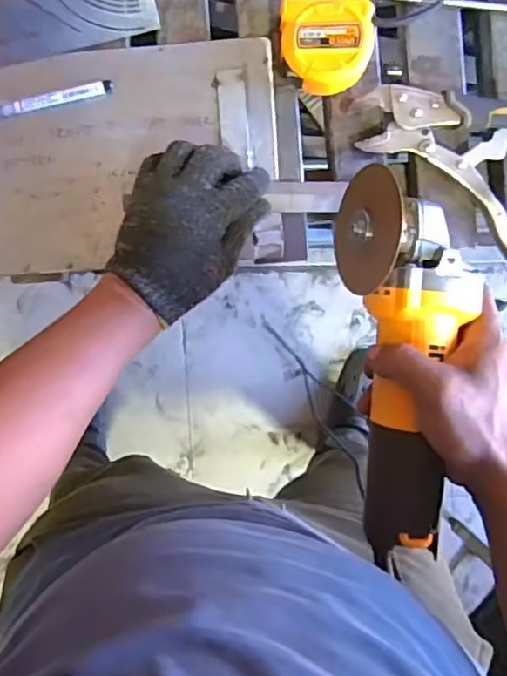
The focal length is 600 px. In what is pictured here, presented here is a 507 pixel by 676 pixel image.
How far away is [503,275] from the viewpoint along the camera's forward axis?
142.4 cm

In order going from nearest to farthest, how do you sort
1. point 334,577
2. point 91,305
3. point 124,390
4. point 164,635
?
point 164,635, point 334,577, point 91,305, point 124,390

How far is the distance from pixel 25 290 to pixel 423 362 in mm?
1177

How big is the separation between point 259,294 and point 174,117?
2.951 ft

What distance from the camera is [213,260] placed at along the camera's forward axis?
482 millimetres

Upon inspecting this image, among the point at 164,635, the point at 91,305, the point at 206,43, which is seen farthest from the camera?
the point at 206,43

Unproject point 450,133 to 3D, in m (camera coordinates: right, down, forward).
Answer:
(0.177, -0.189, 0.553)

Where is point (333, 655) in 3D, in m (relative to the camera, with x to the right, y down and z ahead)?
(0.038, 0.162, 0.337)

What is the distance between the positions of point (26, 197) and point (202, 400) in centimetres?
95.9

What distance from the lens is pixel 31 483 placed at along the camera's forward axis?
1.284 ft

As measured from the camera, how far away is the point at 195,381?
56.23 inches

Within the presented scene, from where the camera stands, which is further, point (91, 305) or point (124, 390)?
point (124, 390)

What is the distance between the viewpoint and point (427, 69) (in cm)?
54.6

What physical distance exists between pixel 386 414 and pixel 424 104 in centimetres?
27.0

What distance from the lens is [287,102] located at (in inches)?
21.05

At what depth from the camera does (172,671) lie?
317 mm

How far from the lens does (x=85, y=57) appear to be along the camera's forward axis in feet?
1.67

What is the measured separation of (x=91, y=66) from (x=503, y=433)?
1.464 ft

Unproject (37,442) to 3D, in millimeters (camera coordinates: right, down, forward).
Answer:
(-145, 68, 393)

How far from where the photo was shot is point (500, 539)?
1.460 feet

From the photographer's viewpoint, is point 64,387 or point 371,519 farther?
point 371,519

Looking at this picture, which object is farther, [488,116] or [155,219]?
[488,116]

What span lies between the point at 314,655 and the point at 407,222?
285mm
